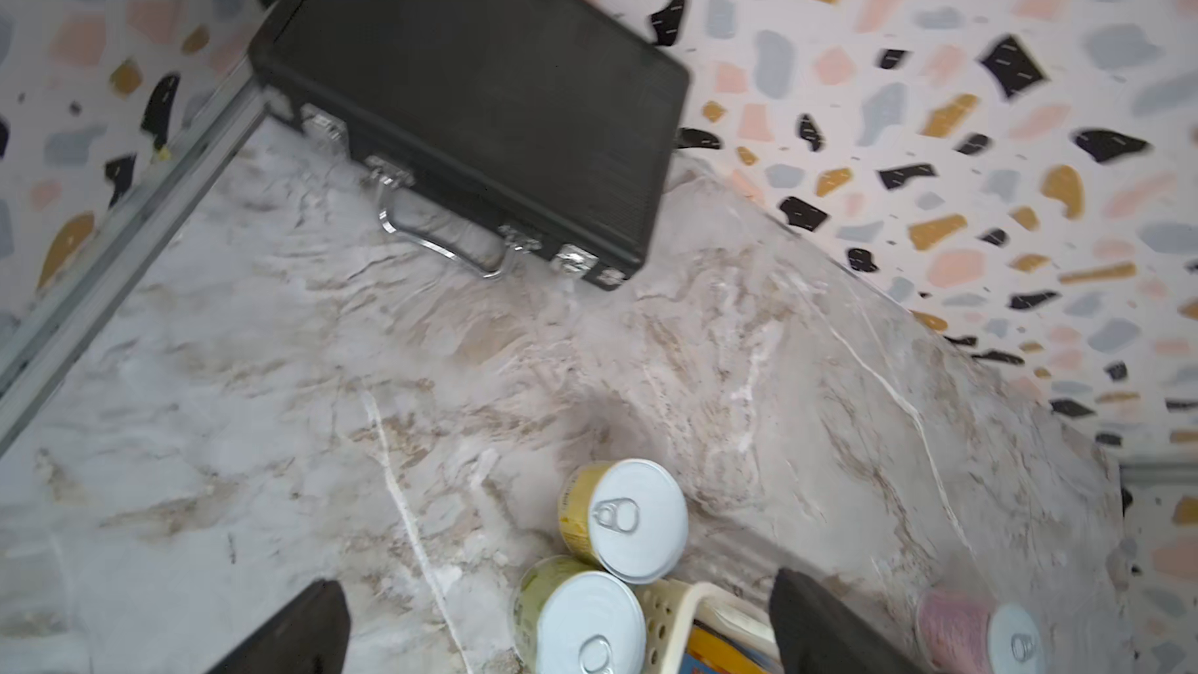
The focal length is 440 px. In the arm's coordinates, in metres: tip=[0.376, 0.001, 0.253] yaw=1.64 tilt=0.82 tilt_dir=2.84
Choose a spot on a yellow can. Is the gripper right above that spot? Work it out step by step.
Yellow can: pixel (625, 517)
Spot straight below the gripper: (435, 522)
Gap right in the image ≈ 0.115 m
Gap up in the image ≈ 0.003 m
Image right, in the arm's axes = (cos(yaw), sin(yaw)) = (cos(1.64), sin(1.64)) = (-0.069, 0.998)
Image up, in the arm's axes = (-sin(yaw), cos(yaw)) = (-0.998, -0.069)
Move = gap right × image right + gap up × image up = 0.115 × (-0.069, 0.998) + 0.003 × (-0.998, -0.069) = (-0.011, 0.115) m
Target = tip + move = (0.376, 0.001) + (-0.011, 0.115) = (0.365, 0.116) m
Distance to move = √((-0.011)² + 0.115²) = 0.116 m
Lined up (within 0.02 m)? 0.116 ≥ 0.02, so no
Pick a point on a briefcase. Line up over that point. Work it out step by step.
Briefcase: pixel (483, 96)
Spot straight below the gripper: (435, 522)
Gap right in the image ≈ 0.006 m
Gap up in the image ≈ 0.279 m
Image right, in the arm's axes = (cos(yaw), sin(yaw)) = (cos(1.64), sin(1.64)) = (-0.069, 0.998)
Image up, in the arm's axes = (-sin(yaw), cos(yaw)) = (-0.998, -0.069)
Move = gap right × image right + gap up × image up = 0.006 × (-0.069, 0.998) + 0.279 × (-0.998, -0.069) = (-0.279, -0.013) m
Target = tip + move = (0.376, 0.001) + (-0.279, -0.013) = (0.097, -0.012) m
Distance to move = √((-0.279)² + (-0.013)²) = 0.279 m
Already lined up (within 0.02 m)? 0.279 ≥ 0.02, so no
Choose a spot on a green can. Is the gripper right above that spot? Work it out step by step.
Green can: pixel (586, 634)
Spot straight below the gripper: (435, 522)
Gap right in the image ≈ 0.087 m
Gap up in the image ≈ -0.059 m
Image right, in the arm's axes = (cos(yaw), sin(yaw)) = (cos(1.64), sin(1.64)) = (-0.069, 0.998)
Image up, in the arm's axes = (-sin(yaw), cos(yaw)) = (-0.998, -0.069)
Move = gap right × image right + gap up × image up = 0.087 × (-0.069, 0.998) + (-0.059) × (-0.998, -0.069) = (0.053, 0.091) m
Target = tip + move = (0.376, 0.001) + (0.053, 0.091) = (0.429, 0.092) m
Distance to move = √(0.053² + 0.091²) = 0.105 m
Lined up (within 0.02 m)? 0.105 ≥ 0.02, so no
